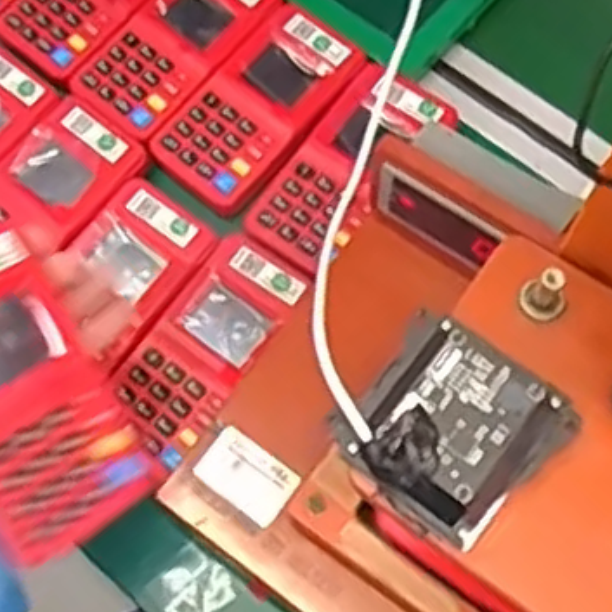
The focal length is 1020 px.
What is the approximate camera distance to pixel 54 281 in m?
0.394

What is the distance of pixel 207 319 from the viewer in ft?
1.658

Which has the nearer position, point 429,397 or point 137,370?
point 429,397

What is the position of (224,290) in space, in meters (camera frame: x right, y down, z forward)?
(-0.041, -0.008, 0.509)

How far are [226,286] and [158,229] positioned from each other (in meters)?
0.048

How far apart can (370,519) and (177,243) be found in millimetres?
186

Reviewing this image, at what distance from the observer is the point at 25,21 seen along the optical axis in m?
0.566

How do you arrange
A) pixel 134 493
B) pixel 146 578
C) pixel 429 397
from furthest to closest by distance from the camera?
1. pixel 146 578
2. pixel 134 493
3. pixel 429 397

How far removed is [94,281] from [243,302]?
0.125 meters

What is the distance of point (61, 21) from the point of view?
0.569m

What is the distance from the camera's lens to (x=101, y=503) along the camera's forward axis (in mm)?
395

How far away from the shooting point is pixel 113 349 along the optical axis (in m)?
0.499

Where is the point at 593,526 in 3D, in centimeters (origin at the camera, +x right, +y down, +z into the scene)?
(9.2, 7.0, 33.4)

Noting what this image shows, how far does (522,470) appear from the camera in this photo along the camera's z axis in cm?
32.8

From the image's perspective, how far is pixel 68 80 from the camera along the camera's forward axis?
0.554 meters

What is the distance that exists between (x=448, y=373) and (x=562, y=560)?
69 millimetres

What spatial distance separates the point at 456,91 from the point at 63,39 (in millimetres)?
227

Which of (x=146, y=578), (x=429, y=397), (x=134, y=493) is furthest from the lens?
(x=146, y=578)

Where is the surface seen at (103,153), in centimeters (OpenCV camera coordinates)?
(-10.8, -8.1, 53.2)

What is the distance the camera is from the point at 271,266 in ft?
1.681

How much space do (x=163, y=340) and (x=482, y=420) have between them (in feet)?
0.731

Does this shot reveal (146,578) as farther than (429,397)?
Yes
